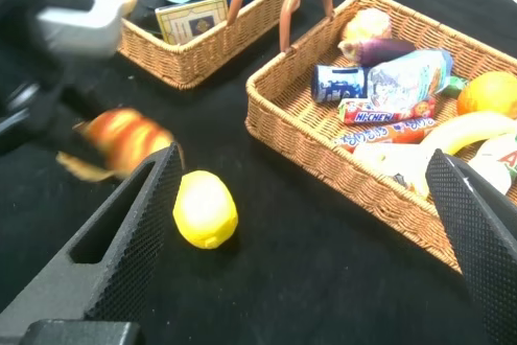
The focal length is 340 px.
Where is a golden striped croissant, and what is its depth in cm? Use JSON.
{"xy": [124, 134], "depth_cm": 29.8}
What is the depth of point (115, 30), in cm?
22.2
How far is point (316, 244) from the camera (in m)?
0.369
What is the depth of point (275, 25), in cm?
56.2
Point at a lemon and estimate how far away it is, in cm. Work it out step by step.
Location: (205, 209)
Edges: (189, 174), (218, 246)
Size in the image = √((218 - 189)² + (246 - 174)²) = 78 px
Real size ≈ 7.8 cm
Depth = focal length × real size / size in the image = 340 × 7.8 / 78 = 34.0 cm
